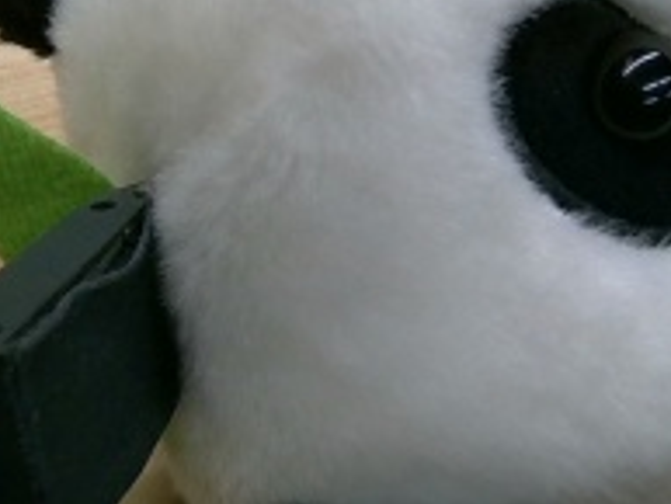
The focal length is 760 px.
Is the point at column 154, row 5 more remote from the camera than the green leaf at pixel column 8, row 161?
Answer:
No
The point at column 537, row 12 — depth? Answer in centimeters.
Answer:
7 cm
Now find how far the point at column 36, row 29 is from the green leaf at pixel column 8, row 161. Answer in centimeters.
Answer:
2 cm
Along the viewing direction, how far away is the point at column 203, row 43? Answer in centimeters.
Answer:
8 cm
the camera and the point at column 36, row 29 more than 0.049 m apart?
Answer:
Yes
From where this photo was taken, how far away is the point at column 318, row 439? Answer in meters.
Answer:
0.08 m
